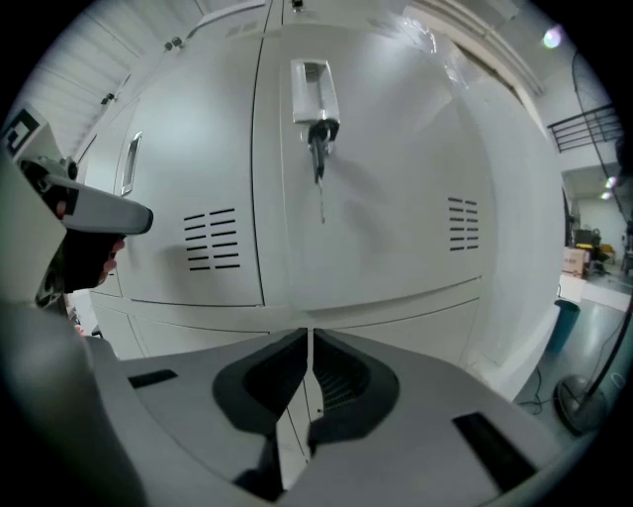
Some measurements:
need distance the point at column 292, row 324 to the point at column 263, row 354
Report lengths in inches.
Close to 3 inches.
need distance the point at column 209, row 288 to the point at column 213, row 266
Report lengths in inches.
Close to 1 inch.
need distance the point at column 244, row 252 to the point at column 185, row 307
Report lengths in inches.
Close to 4 inches.
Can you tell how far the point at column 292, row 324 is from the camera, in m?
Roughly 0.15 metres from the viewpoint.
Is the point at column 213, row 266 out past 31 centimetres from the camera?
No.
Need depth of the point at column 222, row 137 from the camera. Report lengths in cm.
About 12 centimetres.
